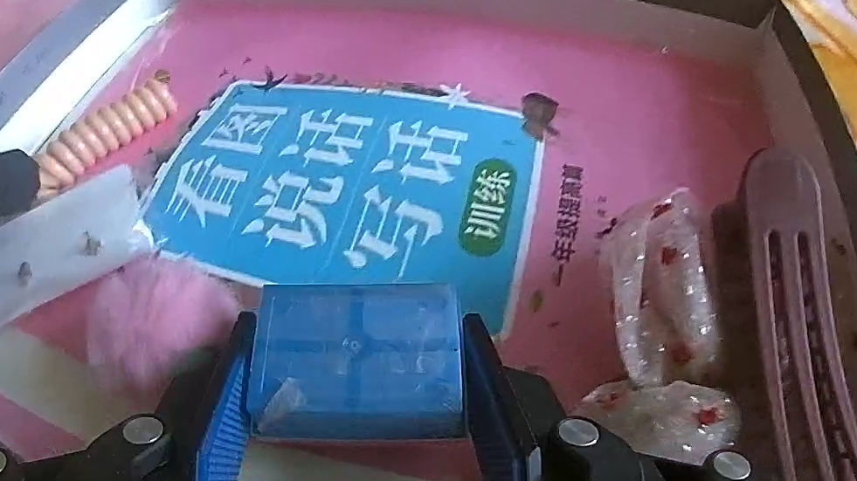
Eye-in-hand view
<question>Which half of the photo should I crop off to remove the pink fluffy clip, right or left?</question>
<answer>left</answer>
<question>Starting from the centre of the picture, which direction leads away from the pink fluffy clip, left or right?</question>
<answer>right</answer>
